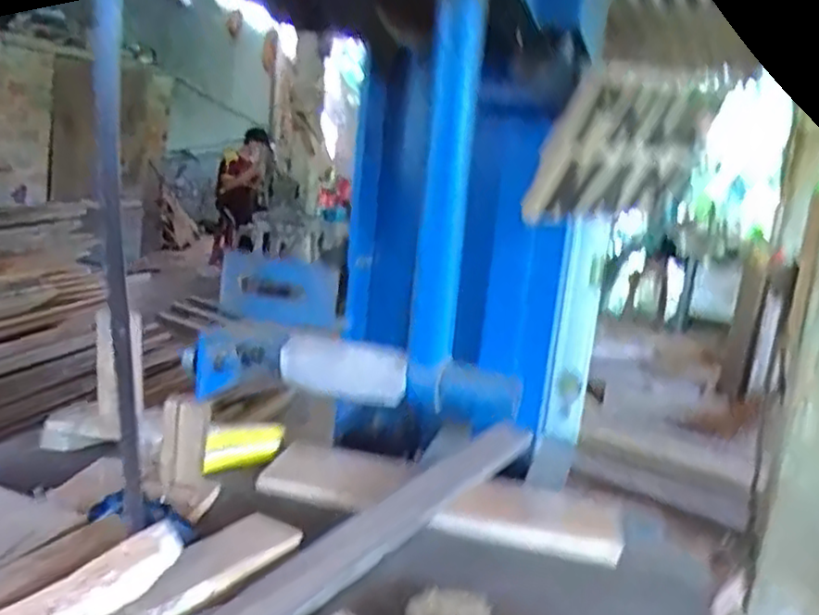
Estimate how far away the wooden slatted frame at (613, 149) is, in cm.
64.7
